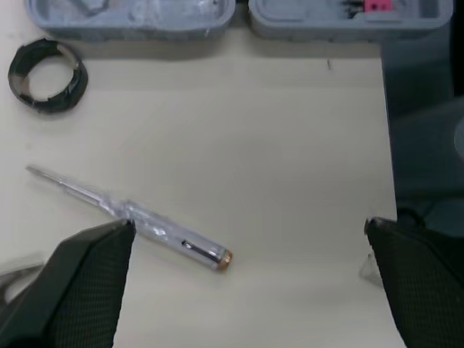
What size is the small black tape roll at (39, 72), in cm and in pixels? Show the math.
True span ≈ 4.4 cm
Endpoints: (14, 59), (82, 94)
Span in pixels = √((82 − 14)² + (94 − 59)²) = 76 px
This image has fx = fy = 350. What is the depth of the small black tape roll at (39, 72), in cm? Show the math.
Depth = focal length × true span / span in pixels = 350 × 4.4 / 76 = 20.3 cm
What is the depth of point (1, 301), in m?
0.19
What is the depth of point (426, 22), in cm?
19.8
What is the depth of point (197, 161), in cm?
21.0
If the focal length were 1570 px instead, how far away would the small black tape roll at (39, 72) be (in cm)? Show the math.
Depth = focal length × true span / span in pixels = 1570 × 4.4 / 76 = 90.9 cm
